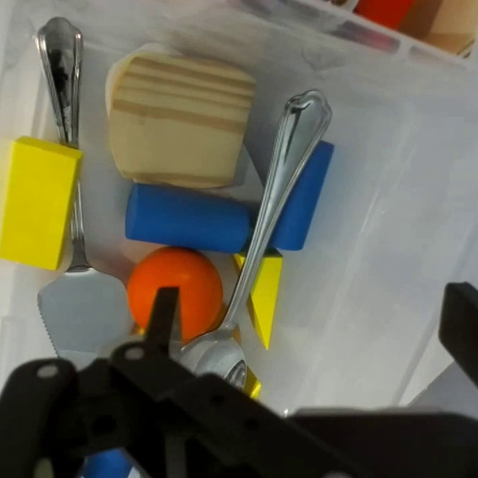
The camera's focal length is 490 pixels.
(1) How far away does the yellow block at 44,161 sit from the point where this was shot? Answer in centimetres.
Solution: 23.6
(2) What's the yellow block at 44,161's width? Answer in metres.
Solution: 0.031
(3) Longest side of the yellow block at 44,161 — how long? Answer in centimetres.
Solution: 6.6
